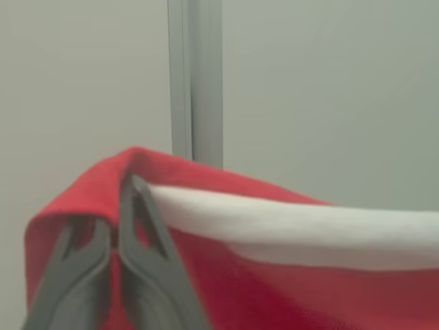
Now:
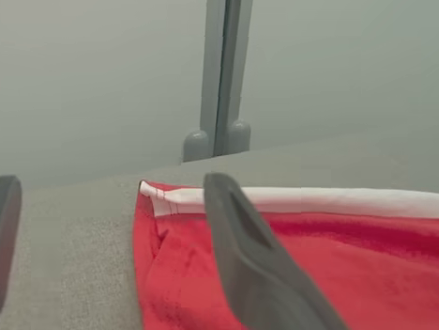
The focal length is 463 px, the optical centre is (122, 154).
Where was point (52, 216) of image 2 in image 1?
out of view
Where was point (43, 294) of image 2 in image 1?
out of view
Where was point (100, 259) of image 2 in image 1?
out of view
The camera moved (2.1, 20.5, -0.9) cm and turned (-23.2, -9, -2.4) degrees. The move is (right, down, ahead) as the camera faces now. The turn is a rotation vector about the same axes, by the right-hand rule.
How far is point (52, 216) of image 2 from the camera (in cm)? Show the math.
In image 1: out of view, so can't triangulate
Estimated depth: about 34.5 cm
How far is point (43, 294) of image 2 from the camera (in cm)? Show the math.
In image 1: out of view, so can't triangulate
Estimated depth: about 27.0 cm
